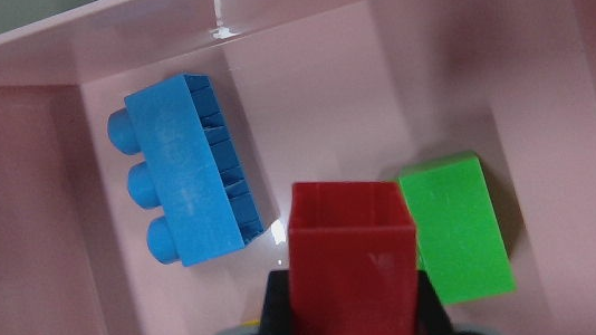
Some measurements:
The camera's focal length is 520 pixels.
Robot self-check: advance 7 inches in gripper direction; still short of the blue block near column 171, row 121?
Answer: nope
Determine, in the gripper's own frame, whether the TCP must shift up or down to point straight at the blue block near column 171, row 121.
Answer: For pointing at the blue block near column 171, row 121, the required vertical shift in gripper coordinates is up.
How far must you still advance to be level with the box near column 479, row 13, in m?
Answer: About 0.116 metres.
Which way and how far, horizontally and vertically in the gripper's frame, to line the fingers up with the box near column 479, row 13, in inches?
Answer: The in-plane displacement from the gripper axis to the box near column 479, row 13 amounts to 2.9 inches to the right and 3.8 inches up.
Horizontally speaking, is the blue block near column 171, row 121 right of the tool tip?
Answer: nope
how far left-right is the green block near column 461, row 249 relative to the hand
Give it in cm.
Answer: 5.8 centimetres to the right to line up with the green block near column 461, row 249.
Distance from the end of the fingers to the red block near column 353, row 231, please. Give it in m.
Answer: Looks like 0.043 metres.
